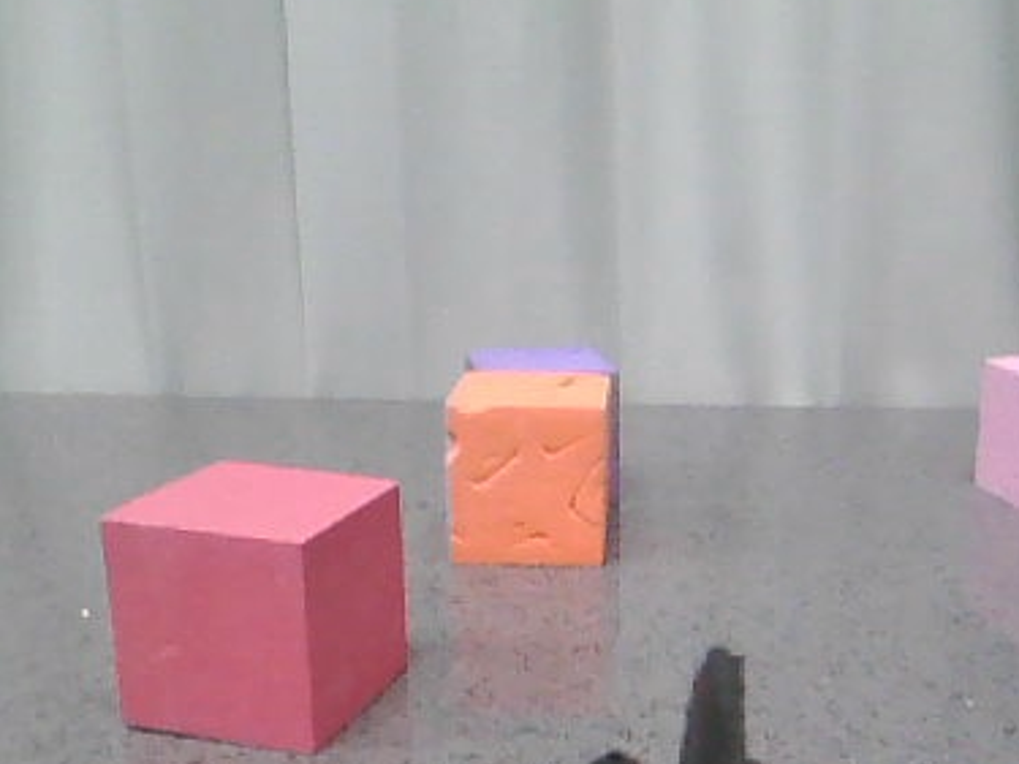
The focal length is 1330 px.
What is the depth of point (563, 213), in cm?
76.0
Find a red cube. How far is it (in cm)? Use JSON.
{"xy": [256, 575], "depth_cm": 35.2}
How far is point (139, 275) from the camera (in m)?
0.77
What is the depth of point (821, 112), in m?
0.74
